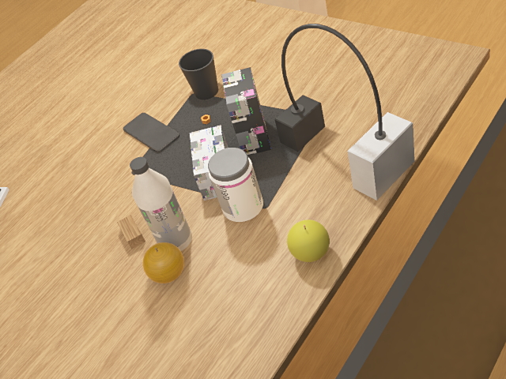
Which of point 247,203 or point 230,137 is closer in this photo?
point 247,203

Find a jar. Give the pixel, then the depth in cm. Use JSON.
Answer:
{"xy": [235, 184], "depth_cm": 118.3}

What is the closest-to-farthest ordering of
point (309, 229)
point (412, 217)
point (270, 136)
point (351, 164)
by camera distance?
point (309, 229) < point (351, 164) < point (270, 136) < point (412, 217)

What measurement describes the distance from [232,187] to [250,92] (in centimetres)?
21.3

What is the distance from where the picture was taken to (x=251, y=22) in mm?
1719

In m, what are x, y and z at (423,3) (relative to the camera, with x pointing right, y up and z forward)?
(0.760, 0.830, 2.922)

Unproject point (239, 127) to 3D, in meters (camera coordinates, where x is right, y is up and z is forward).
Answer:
(-0.028, 0.126, 1.326)

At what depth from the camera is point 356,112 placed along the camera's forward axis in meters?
1.406

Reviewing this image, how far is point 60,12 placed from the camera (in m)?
3.561

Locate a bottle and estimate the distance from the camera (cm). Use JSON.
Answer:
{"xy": [159, 205], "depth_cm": 115.4}

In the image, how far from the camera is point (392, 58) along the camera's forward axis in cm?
149.9

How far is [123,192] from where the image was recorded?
1.393 meters

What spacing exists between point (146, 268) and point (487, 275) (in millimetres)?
651

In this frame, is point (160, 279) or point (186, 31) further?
point (186, 31)

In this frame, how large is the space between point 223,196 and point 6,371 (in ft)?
1.613

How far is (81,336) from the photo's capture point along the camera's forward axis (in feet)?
3.836

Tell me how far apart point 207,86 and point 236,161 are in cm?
37.7

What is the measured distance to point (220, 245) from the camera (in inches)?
48.87

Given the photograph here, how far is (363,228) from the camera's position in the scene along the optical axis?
3.927 feet
